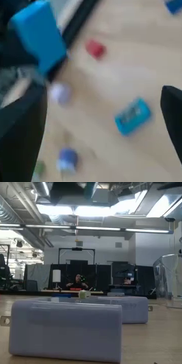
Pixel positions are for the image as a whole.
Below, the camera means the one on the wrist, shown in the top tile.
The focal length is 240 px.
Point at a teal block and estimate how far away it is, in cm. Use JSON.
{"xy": [40, 35], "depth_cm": 21.9}
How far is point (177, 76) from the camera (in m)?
0.408
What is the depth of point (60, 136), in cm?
54.0
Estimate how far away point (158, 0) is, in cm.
55.1
